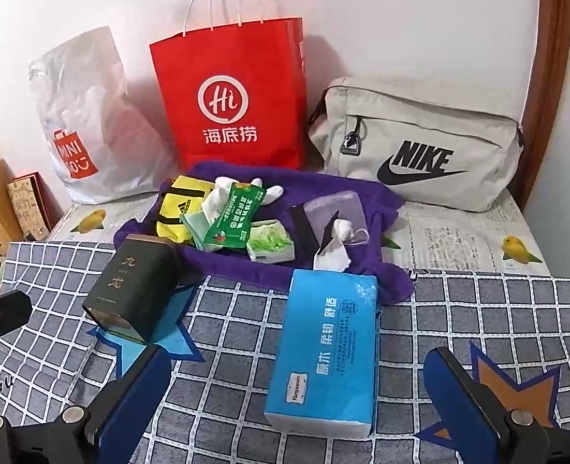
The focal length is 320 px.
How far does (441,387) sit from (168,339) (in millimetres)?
325

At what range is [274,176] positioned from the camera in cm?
52.5

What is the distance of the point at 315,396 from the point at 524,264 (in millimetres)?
373

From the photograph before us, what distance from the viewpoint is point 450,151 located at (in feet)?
1.424

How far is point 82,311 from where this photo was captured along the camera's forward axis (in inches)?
14.67

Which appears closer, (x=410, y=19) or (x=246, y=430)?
(x=246, y=430)

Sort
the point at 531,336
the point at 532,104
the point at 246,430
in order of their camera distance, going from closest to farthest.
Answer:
1. the point at 246,430
2. the point at 531,336
3. the point at 532,104

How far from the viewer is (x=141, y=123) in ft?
1.692

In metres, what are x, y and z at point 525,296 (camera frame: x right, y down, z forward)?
(0.309, 0.076, 0.318)

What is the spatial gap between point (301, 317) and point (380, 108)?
34.2 cm

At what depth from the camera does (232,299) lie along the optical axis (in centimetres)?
37.8

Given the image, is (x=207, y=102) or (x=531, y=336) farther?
(x=207, y=102)

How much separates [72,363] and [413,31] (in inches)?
29.41

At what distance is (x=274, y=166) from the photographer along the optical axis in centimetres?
54.6

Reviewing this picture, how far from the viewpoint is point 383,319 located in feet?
1.104

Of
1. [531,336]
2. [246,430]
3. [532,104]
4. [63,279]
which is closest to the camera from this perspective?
[246,430]

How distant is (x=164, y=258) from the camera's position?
0.365m

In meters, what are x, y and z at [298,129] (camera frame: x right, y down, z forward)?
(0.021, -0.169, 0.508)

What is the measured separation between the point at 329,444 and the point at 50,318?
1.378 feet

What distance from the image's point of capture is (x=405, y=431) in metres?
0.237

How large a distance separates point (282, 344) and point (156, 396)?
0.187 m

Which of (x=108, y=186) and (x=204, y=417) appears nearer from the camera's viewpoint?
(x=204, y=417)

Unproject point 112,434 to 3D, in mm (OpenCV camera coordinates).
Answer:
(-46, 51, 62)
